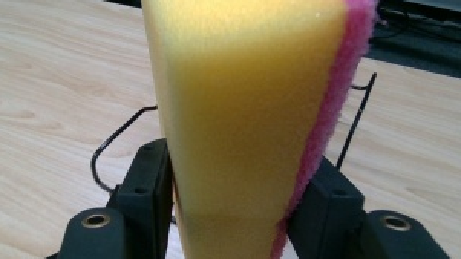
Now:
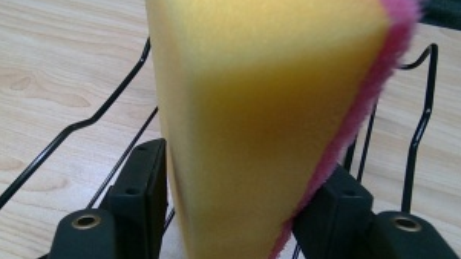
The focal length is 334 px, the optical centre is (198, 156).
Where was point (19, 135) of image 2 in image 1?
[99, 124]
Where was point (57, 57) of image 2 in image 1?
[124, 76]
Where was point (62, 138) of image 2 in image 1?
[128, 126]
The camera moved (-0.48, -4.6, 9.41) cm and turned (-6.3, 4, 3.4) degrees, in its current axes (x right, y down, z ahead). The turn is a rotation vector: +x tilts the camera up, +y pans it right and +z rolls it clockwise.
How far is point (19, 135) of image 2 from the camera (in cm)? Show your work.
Match in image 1: (99, 124)
Lens distortion: small
Without the rotation = (99, 124) rotated by (6.3, -4, -3.4) degrees = (68, 92)
Disparity in x = 68 - 19 = 49 px
Pixels from centre = 68 - 198 = -130 px
Depth = (focal length · move right - pixels from centre · move ahead) / disparity = (334 · (-0.48) - (-130) · 9.41) / 49 = (-160.32 - (-1223.3)) / 49 = 1062.98 / 49 = 21.7 cm
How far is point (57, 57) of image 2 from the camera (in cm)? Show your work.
Match in image 1: (124, 76)
Lens distortion: small
Without the rotation = (124, 76) rotated by (6.3, -4, -3.4) degrees = (90, 40)
Disparity in x = 90 - 57 = 33 px
Pixels from centre = 90 - 198 = -108 px
Depth = (focal length · move right - pixels from centre · move ahead) / disparity = (334 · (-0.48) - (-108) · 9.41) / 33 = (-160.32 - (-1016.28)) / 33 = 855.96 / 33 = 25.9 cm
